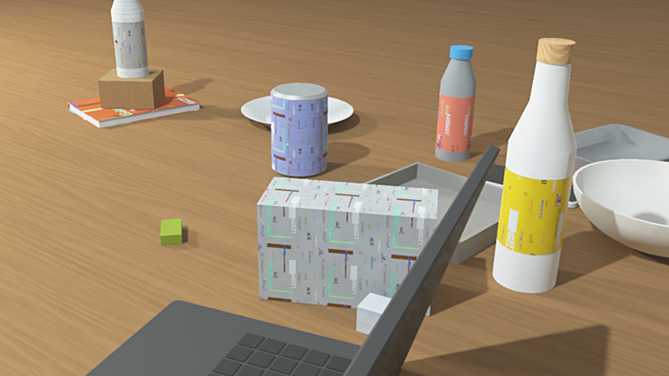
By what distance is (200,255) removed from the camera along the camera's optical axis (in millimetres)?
725

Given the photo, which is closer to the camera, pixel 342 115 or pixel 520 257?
pixel 520 257

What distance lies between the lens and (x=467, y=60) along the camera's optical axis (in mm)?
952

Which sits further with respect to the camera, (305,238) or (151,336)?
(305,238)

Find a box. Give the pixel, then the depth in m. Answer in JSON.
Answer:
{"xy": [340, 239], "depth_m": 0.613}

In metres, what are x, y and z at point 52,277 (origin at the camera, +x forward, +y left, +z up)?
(0.679, 0.269, -0.085)

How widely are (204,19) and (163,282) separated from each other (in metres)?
1.497

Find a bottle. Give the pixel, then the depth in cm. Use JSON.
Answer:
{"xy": [537, 177], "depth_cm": 62.6}

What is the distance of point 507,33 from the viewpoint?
6.367 ft

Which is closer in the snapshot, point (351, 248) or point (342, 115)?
point (351, 248)

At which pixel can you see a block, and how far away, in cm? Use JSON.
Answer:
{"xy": [171, 232], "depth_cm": 74.6}

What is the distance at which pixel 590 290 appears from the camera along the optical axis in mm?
676

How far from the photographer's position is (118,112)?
1.137 meters

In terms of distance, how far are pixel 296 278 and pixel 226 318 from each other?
74 millimetres

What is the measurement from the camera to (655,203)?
838 millimetres

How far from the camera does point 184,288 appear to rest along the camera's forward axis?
26.16 inches

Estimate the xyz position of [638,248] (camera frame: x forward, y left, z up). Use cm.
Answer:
(72.5, -31.0, -6.1)

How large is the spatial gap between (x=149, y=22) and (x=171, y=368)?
161.0cm

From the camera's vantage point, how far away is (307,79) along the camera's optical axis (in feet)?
4.644

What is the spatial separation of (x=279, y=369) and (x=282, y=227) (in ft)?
0.433
